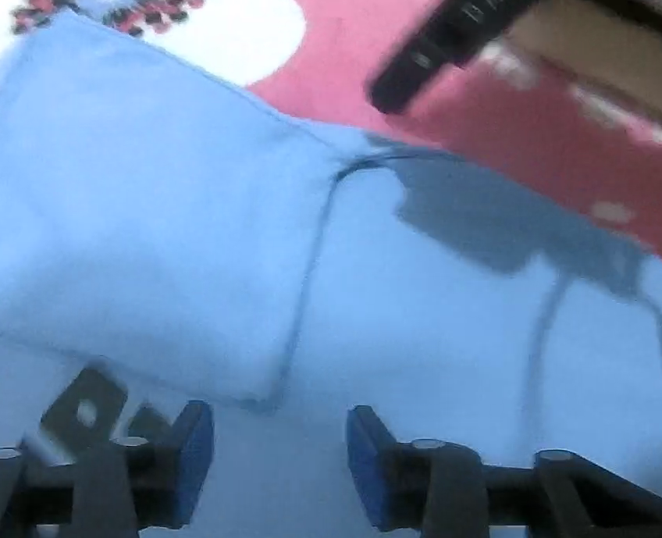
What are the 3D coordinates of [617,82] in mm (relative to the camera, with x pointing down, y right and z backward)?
(-102, 158, -278)

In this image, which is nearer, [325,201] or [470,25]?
[470,25]

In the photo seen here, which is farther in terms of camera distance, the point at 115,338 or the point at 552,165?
the point at 552,165

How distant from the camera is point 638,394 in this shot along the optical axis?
0.209 m

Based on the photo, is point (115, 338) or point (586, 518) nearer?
point (586, 518)

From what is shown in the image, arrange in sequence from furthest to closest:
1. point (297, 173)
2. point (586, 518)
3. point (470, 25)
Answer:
1. point (297, 173)
2. point (470, 25)
3. point (586, 518)

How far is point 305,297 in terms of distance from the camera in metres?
0.224

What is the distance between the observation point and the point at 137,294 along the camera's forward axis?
22.1 centimetres

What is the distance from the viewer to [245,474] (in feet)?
0.628

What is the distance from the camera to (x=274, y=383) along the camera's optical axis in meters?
0.207

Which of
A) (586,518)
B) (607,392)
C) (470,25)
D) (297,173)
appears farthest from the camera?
(297,173)

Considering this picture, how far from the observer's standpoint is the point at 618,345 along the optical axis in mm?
218

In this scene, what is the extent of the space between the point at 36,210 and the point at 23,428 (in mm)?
99

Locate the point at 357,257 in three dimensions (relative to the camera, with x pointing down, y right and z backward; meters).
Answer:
(-0.005, 0.011, -0.233)

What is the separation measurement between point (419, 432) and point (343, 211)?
0.316ft

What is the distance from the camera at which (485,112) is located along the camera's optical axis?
0.897ft

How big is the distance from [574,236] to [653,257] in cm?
4.2

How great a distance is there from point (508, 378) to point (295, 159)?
128 millimetres

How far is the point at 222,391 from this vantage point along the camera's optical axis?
8.08 inches

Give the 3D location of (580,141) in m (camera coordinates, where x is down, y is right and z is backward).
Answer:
(-0.064, 0.126, -0.267)

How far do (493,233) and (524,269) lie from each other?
20 mm

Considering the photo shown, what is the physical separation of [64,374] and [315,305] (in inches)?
4.02

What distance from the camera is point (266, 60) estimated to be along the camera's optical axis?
11.25 inches
